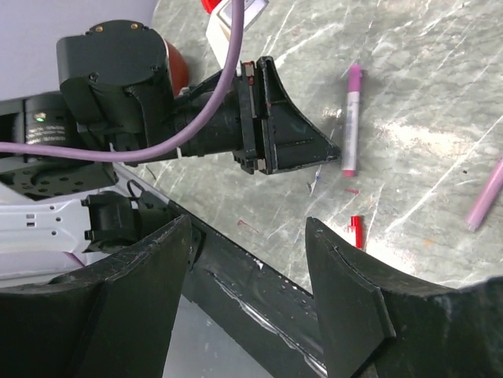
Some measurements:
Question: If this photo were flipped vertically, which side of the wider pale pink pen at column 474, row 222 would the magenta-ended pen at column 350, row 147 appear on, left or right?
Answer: Left.

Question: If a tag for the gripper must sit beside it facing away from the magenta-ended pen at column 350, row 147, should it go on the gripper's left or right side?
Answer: Left.

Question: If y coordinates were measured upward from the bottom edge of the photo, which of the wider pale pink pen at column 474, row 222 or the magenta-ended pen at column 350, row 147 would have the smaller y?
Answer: The wider pale pink pen.

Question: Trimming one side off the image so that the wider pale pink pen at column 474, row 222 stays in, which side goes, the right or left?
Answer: Left.

